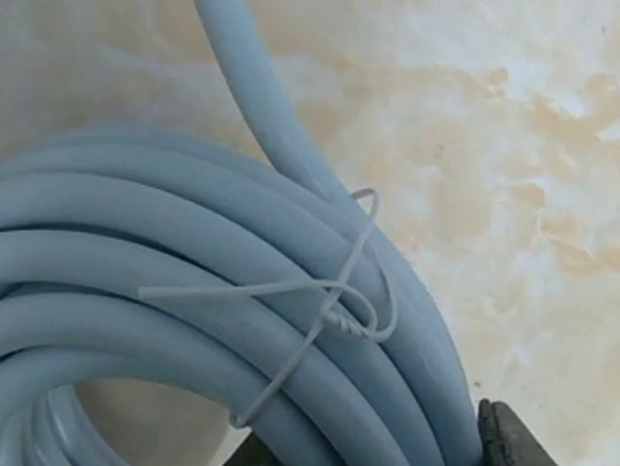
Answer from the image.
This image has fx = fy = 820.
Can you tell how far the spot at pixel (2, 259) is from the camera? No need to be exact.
It's about 108 mm away.
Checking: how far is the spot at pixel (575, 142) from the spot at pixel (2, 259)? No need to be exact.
That's roughly 173 mm.
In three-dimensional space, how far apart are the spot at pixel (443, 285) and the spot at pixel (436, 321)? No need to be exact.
Around 102 mm.
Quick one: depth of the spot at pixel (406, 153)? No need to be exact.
I'd estimate 204 mm.
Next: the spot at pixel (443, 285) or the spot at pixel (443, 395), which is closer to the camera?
Should be the spot at pixel (443, 395).
